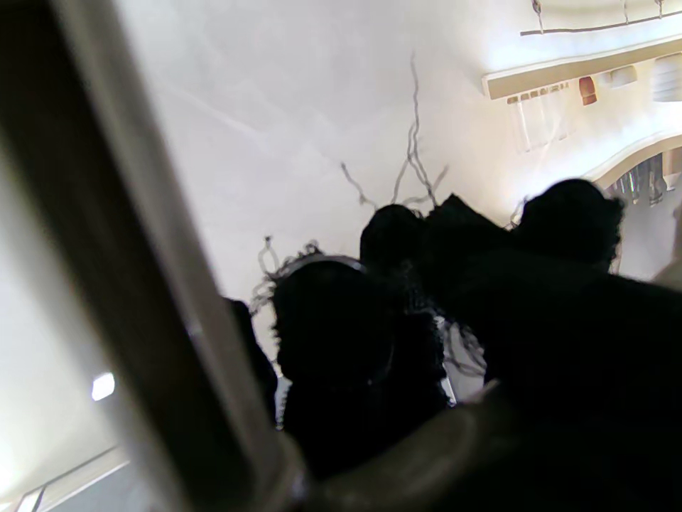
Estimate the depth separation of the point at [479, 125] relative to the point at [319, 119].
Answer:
9.4 cm
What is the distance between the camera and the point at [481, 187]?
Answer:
43.4 cm
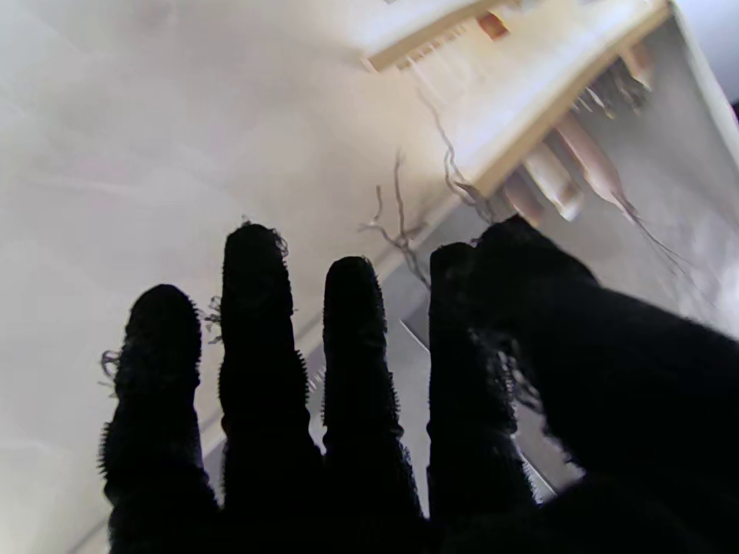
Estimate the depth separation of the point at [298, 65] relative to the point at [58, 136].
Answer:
11.2 cm
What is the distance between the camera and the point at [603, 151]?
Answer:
64.8 cm
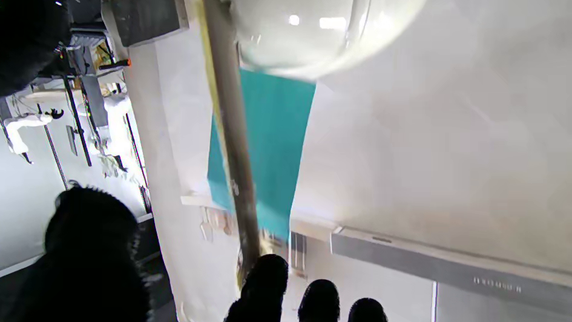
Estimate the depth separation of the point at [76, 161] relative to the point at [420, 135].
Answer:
376.7 cm
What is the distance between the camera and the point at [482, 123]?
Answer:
39.4 cm
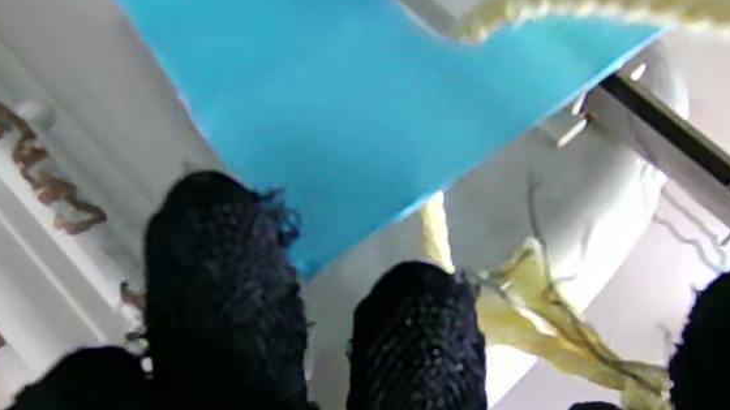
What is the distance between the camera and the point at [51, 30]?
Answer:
22.0 cm
